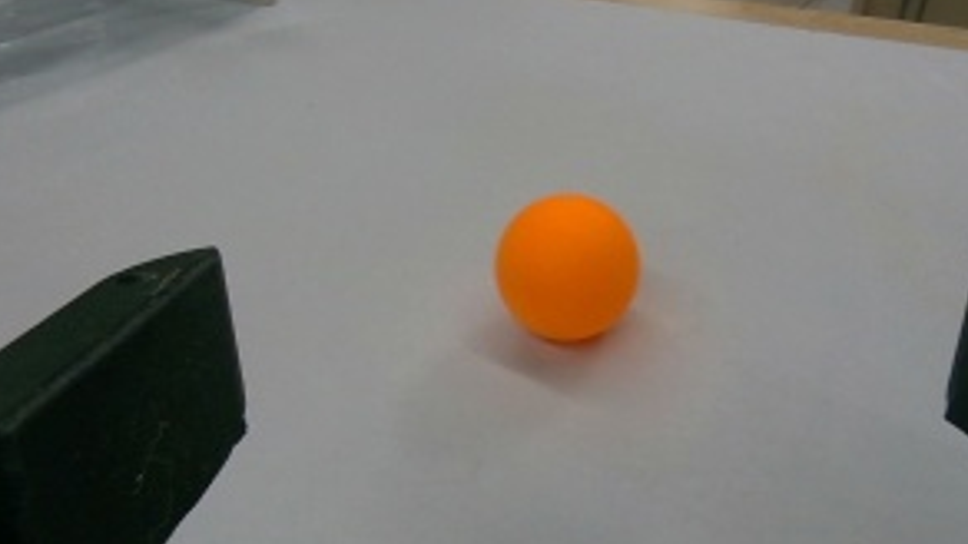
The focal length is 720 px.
[request] distance camera the small smooth orange ball located at [571, 253]
A) 9.2 cm
B) 18.7 cm
[reply] B
[request] With the gripper opened to 9.4 cm, will the small smooth orange ball located at [571, 253] fit between the fingers?
A) Yes
B) No
[reply] A
